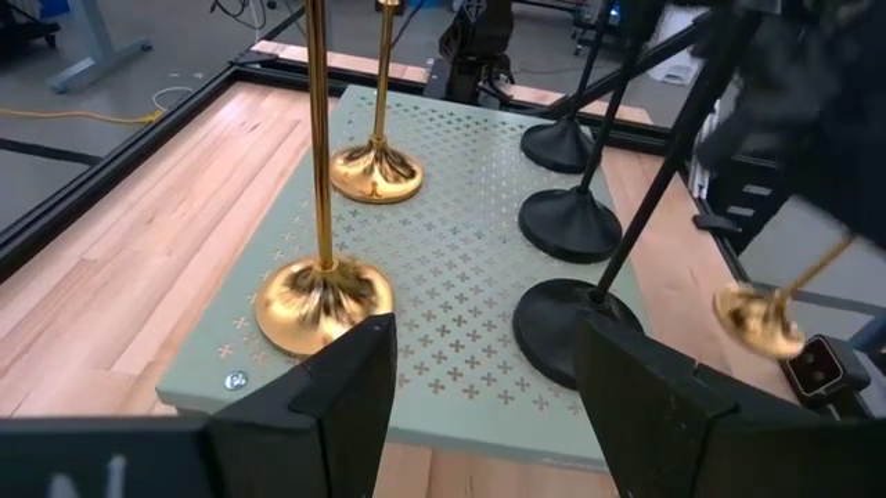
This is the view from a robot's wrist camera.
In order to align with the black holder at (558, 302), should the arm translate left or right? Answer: right
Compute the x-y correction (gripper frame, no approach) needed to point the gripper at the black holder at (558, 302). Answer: right: 49 mm, down: 51 mm
